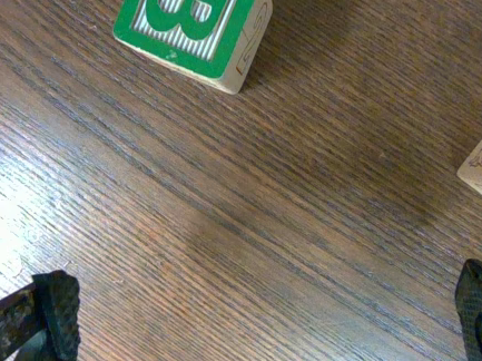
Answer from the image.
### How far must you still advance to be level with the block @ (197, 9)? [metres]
0.023m

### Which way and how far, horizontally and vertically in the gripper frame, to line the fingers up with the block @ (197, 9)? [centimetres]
left 1.3cm, up 6.7cm

